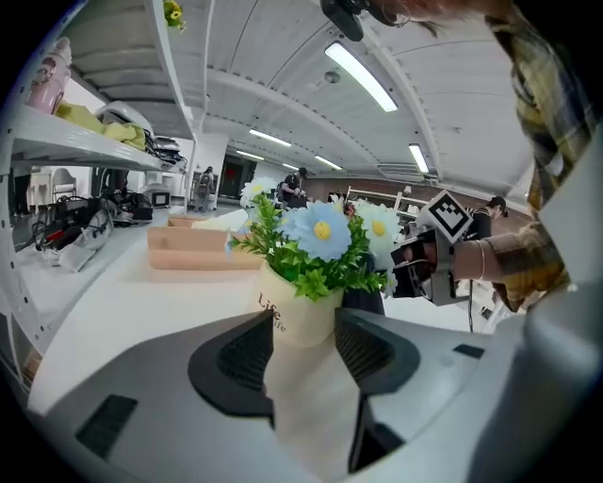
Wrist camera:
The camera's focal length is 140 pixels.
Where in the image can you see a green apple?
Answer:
I don't see a green apple.
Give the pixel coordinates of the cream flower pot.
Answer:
(304,317)
